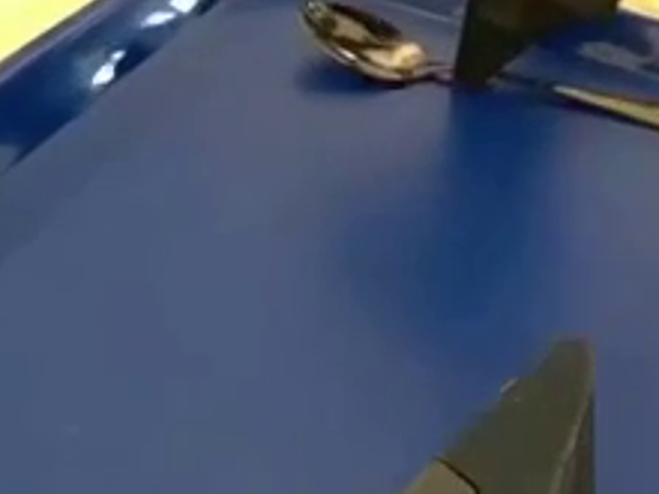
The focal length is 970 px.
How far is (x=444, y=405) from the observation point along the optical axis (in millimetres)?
274

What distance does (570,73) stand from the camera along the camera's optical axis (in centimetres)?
40.6

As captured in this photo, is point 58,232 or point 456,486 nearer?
point 456,486

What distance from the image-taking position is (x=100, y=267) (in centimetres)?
31.4

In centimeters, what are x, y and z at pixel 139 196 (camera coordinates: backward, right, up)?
(-33.8, -5.9, 1.7)

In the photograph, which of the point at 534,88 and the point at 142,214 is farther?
the point at 534,88

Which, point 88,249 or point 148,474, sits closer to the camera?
point 148,474

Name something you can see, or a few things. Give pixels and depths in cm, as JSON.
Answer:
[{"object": "spoon", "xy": [375, 40], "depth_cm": 39.8}]

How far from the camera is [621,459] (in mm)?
261

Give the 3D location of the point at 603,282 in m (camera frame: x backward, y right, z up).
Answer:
(-0.314, 0.091, -0.012)

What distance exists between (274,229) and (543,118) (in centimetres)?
12.5

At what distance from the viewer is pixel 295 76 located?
0.397 m

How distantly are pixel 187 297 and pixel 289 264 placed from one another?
0.032 m

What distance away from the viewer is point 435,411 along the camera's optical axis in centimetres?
27.4

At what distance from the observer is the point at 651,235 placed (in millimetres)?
331

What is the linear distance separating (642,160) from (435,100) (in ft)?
0.283

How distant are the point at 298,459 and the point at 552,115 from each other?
7.54 inches

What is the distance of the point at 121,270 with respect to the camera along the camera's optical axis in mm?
313
